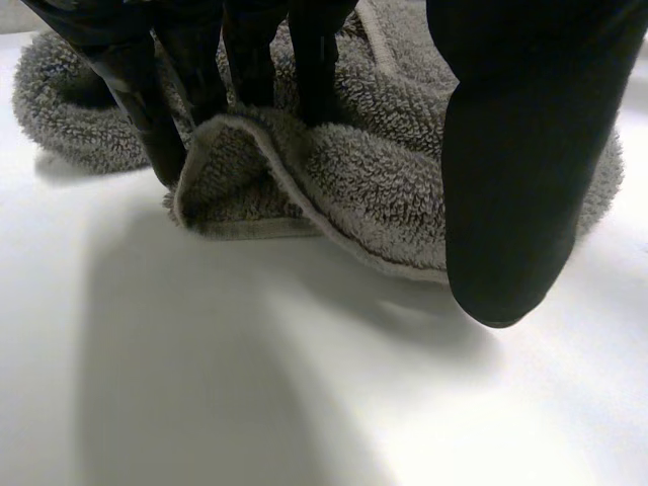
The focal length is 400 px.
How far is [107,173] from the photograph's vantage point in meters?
0.350

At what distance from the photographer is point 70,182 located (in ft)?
1.100

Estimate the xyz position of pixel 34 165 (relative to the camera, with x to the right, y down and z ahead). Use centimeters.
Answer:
(-25.3, -7.1, 34.4)

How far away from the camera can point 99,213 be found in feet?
1.041

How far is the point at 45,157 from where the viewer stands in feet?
1.157

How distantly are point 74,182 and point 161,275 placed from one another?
132 mm

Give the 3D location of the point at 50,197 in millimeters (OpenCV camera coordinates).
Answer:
(-223, -39, 320)

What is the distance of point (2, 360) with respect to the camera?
229 mm

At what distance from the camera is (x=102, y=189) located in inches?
13.21

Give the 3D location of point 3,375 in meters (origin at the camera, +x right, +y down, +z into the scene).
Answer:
(-0.182, 0.073, 0.224)

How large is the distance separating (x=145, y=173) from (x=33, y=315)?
155 millimetres

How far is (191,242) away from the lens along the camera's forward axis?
31.1 centimetres

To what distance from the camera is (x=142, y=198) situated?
13.19 inches

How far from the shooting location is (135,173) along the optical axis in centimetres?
35.5
